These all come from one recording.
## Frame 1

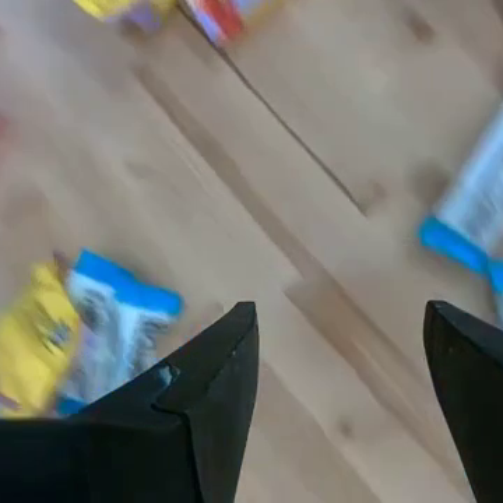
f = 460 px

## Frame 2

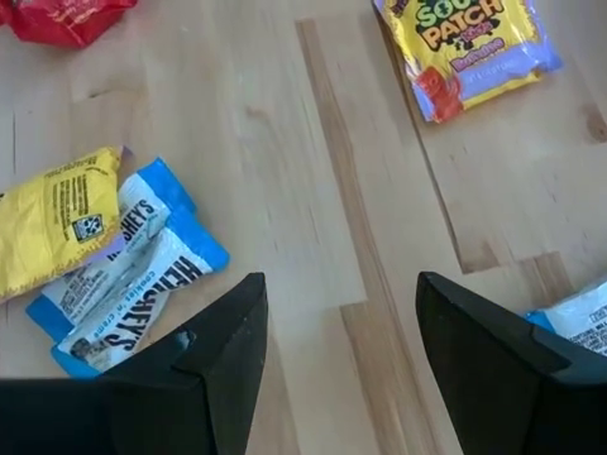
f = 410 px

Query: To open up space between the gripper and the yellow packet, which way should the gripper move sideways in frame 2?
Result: right
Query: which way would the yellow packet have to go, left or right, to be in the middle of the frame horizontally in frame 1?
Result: right
